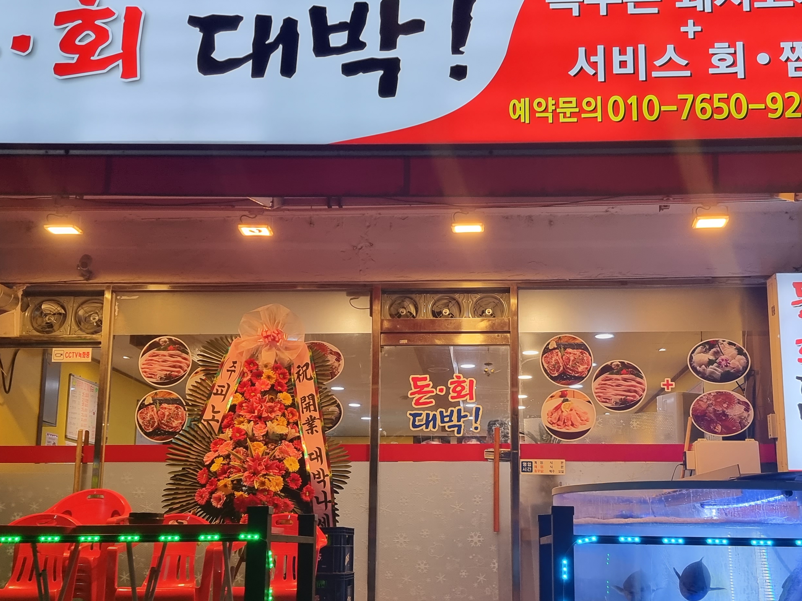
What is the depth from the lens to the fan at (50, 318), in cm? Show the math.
Edges: (27, 316), (67, 316)
Real size parallel to the image plane ≈ 29.3 cm
Size in the image = 67 − 27 = 40 px
Focal length ≈ 900 px
Distance from the camera = focal length × real size ÷ size in the image = 900 × 29.3 ÷ 40 = 659.2 cm
